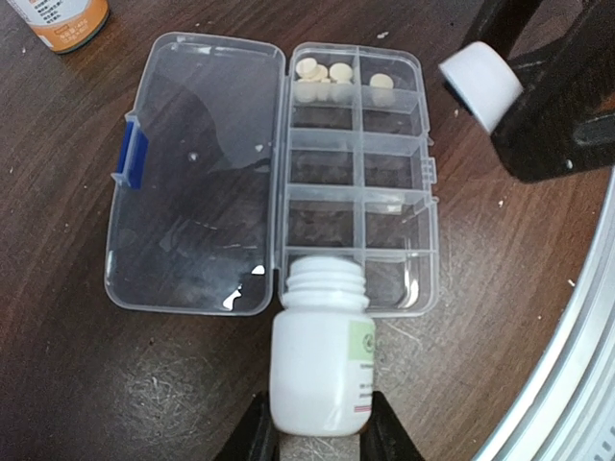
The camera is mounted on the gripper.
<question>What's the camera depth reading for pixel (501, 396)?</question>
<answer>5.4in</answer>
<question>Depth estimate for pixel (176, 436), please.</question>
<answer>5.0in</answer>
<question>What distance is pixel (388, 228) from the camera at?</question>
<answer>5.7in</answer>
